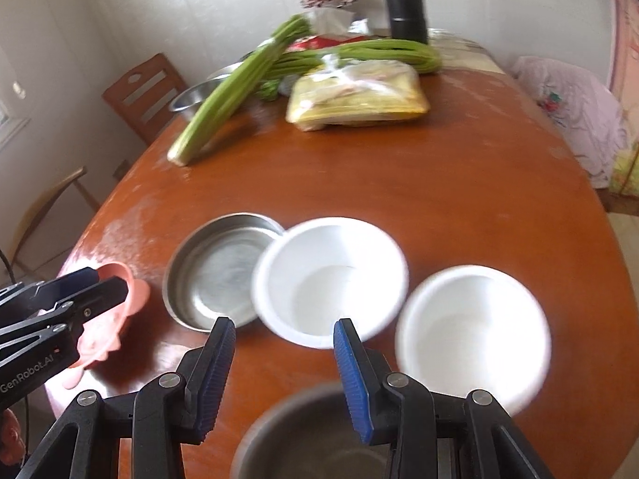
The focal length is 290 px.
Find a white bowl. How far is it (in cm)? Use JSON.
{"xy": [329, 269], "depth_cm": 25.7}
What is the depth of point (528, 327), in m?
0.141
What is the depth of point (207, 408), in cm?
7.3
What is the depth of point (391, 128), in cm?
38.1
